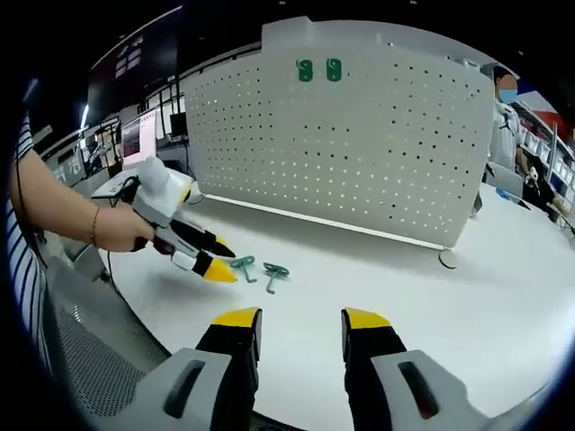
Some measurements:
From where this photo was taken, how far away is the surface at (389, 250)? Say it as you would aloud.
Three hundred thirty-eight millimetres.
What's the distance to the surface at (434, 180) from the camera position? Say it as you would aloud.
Two hundred seventy millimetres.
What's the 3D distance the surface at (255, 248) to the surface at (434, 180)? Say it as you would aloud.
Three hundred fifty-six millimetres.
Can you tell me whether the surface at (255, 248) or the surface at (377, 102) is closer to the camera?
The surface at (377, 102).
